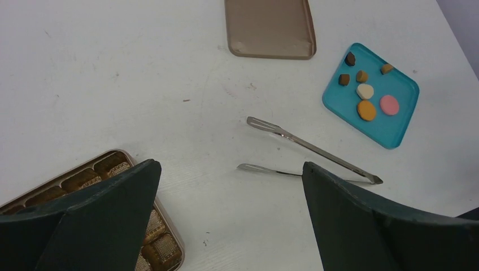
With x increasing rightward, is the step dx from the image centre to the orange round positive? yes
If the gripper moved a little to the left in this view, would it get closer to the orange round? no
